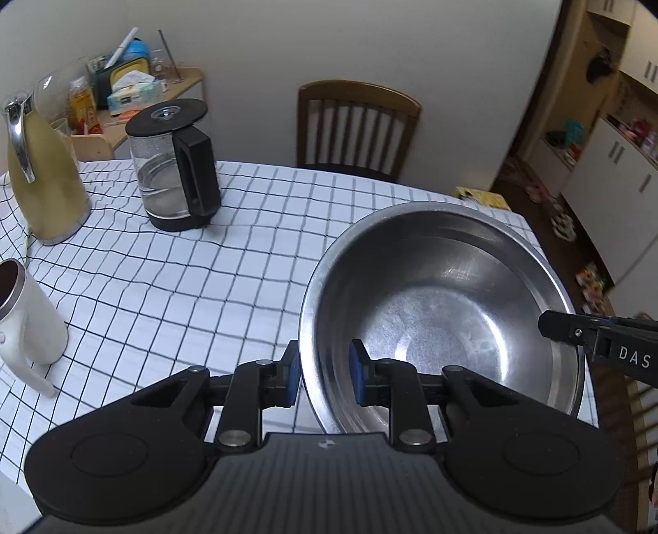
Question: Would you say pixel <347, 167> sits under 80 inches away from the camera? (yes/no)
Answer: yes

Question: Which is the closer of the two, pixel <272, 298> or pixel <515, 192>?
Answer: pixel <272, 298>

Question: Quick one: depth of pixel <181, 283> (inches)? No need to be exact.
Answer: 16

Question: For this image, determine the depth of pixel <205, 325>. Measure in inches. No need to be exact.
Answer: 14

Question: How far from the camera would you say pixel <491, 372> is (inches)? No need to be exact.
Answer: 7

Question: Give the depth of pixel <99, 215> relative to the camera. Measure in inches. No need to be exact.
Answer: 18

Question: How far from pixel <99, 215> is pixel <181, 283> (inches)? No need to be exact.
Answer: 11

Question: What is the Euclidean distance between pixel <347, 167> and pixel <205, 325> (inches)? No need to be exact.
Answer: 40

